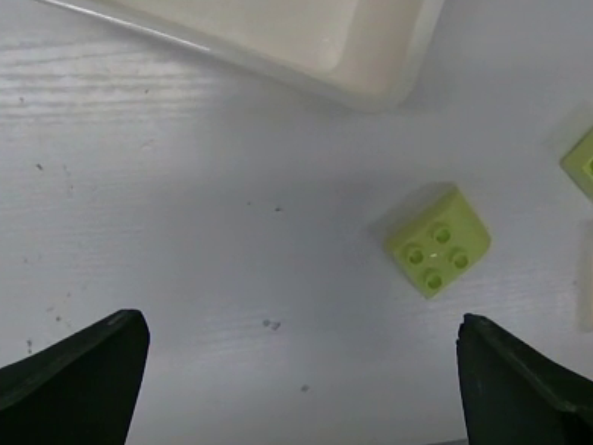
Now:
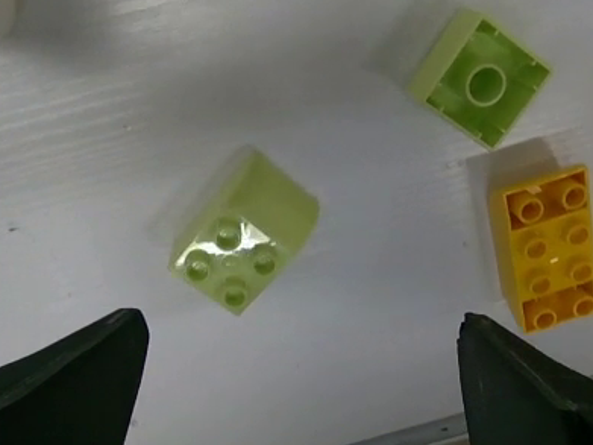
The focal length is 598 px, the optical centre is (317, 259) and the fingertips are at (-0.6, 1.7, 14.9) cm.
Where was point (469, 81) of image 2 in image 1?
out of view
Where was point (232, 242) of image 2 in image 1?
[443, 240]
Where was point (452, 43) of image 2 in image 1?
out of view
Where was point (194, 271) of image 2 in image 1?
[410, 257]
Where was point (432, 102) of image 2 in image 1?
[589, 169]
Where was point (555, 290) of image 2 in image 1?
out of view
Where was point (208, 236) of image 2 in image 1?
[426, 234]
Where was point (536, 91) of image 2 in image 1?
out of view
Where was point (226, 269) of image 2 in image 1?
[433, 260]
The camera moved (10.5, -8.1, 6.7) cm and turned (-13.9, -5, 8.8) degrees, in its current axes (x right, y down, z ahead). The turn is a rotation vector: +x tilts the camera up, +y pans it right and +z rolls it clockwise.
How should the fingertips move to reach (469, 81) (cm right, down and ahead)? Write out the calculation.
Same point in image 1: out of view, so can't triangulate
Depth ≈ 18.5 cm
Right of the camera = (x - centre x) * depth / focal length = (469 - 317) * 18.5 / 598 = 4.7 cm
Down from the camera = (y - centre y) * depth / focal length = (81 - 259) * 18.5 / 598 = -5.5 cm
Offset = (right, down, depth) - fingertips = (4.7, -5.5, 18.5) - (-0.6, 1.7, 14.9) = (5.3, -7.2, 3.6) cm
Would closing now pinch that exact spot? no
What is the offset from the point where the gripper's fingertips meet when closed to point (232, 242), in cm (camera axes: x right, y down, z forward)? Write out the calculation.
Same point in image 1: (443, 240)
Lens distortion: small
Without the rotation = (443, 240) rotated by (13.9, 5, -8.8) degrees = (489, 64)
Parallax in x = 489 - 232 = 257 px
Pixels from centre = 489 - 317 = 172 px
Depth = (focal length * move right - pixels from centre * move ahead) / parallax = (598 * 10.5 - 172 * 6.7) / 257 = (6279 - 1152.4) / 257 = 5126.6 / 257 = 19.9 cm
Right of the camera = (x - centre x) * depth / focal length = (232 - 317) * 19.9 / 598 = -2.8 cm
Down from the camera = (y - centre y) * depth / focal length = (242 - 259) * 19.9 / 598 = -0.6 cm
Offset = (right, down, depth) - fingertips = (-2.8, -0.6, 19.9) - (-0.6, 1.7, 14.9) = (-2.2, -2.3, 5.0) cm
Would closing now pinch that exact spot? no
